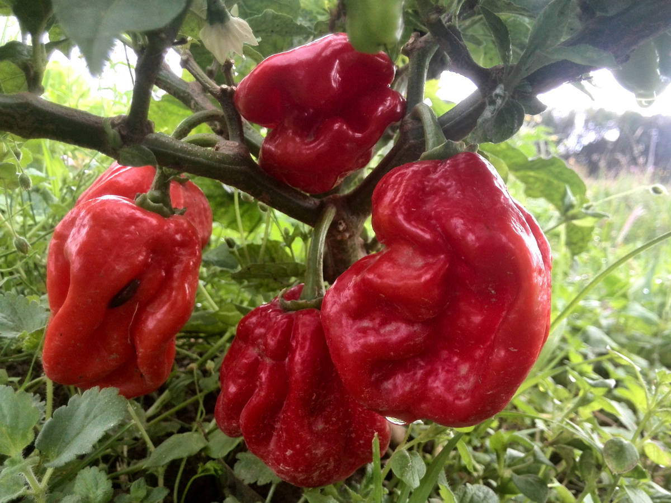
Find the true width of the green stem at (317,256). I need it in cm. 0.4 cm
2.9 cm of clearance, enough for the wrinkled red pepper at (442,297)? no
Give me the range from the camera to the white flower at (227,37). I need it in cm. 14.6 cm
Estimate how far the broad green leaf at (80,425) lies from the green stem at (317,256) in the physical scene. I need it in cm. 6.6 cm
